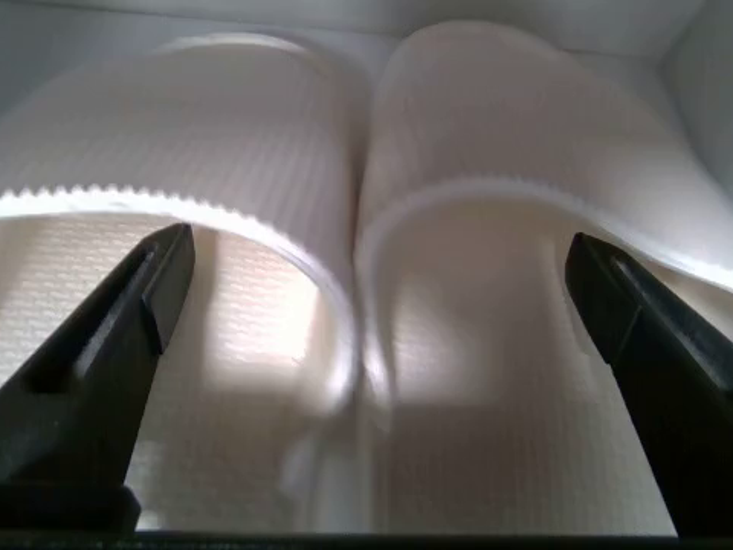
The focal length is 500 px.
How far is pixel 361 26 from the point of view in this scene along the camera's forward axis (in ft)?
0.606

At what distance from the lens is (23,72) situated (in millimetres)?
182

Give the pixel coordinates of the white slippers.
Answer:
[374, 156]

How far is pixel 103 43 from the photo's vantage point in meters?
0.187

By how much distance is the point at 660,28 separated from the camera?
171 mm

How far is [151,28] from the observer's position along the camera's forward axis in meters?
0.188
